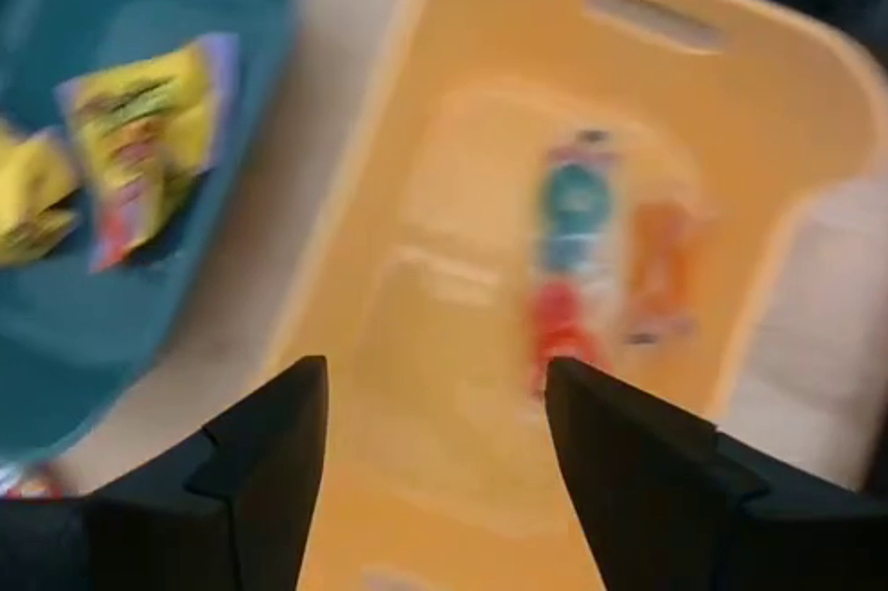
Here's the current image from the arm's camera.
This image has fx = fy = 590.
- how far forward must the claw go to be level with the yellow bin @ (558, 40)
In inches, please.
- 5.1 in.
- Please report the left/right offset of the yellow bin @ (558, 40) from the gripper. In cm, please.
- Right 5.1 cm.
